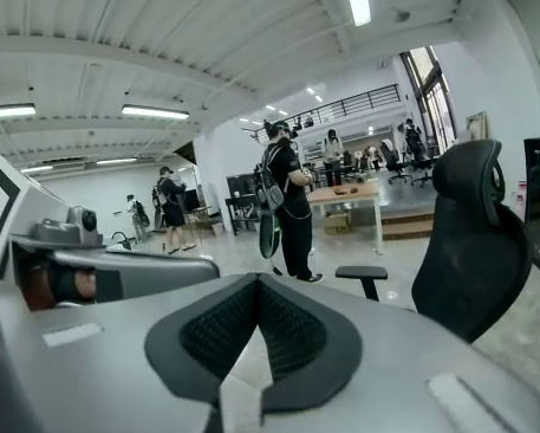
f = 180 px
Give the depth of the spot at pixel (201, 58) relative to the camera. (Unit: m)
1.71 meters from the camera.
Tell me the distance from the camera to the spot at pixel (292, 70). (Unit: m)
I'd say 2.48 meters.
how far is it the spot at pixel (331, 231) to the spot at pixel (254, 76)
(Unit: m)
They're about 2.97 meters apart.
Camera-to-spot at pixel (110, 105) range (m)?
Approximately 1.98 meters.
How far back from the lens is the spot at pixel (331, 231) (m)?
Around 2.87 meters.
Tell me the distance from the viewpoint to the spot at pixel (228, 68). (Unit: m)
Around 2.08 meters.
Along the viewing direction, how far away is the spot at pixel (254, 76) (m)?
It's roughly 2.49 meters from the lens.
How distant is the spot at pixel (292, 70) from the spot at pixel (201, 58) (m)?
The distance is about 1.62 meters.
